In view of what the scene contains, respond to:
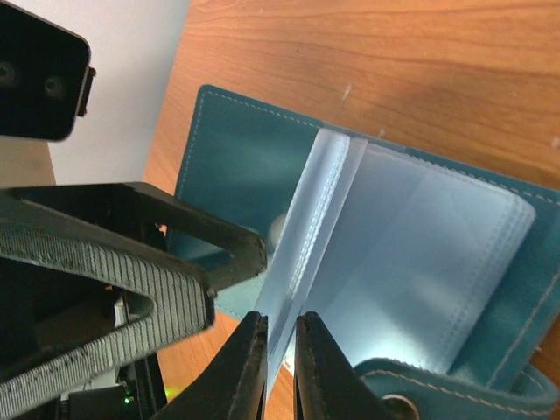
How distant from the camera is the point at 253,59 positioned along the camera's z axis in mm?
241

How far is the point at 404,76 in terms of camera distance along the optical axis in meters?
0.13

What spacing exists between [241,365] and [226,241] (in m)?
0.08

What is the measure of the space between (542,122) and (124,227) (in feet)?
0.53

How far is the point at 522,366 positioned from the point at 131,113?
0.53 metres

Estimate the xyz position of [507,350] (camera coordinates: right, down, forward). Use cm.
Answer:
(6.0, 3.8, 9.0)

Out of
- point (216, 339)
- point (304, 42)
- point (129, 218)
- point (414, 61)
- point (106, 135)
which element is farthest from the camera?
point (106, 135)

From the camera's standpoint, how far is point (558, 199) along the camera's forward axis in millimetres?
83

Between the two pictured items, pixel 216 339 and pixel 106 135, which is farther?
pixel 106 135

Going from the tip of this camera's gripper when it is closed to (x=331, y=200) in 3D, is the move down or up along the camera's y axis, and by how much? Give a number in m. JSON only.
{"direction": "up", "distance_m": 0.035}

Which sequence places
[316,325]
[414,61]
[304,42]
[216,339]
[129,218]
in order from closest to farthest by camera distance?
[316,325] → [414,61] → [129,218] → [304,42] → [216,339]

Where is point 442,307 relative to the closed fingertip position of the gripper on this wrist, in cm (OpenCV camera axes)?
(4.7, -0.3, 0.6)

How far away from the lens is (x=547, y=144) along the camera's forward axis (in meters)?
0.09

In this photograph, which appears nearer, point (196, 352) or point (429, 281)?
point (429, 281)

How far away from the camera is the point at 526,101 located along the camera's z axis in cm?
9.3

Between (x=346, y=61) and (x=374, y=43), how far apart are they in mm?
16

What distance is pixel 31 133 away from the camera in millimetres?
129

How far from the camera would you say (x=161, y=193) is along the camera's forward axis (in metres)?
0.16

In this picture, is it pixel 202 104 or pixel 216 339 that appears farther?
pixel 216 339

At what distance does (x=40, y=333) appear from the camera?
11.9cm

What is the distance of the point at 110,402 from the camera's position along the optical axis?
32.2 centimetres

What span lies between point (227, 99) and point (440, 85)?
0.09 m

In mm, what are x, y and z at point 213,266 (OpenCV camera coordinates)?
(-32, 28, 163)

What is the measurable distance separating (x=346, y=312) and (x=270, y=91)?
14.8 centimetres

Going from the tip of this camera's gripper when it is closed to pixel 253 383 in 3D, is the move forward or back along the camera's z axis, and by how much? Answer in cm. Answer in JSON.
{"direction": "back", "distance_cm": 3.5}

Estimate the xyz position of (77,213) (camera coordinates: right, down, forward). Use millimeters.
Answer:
(-83, 2, 139)

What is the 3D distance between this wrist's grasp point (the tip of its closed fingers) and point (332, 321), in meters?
0.03
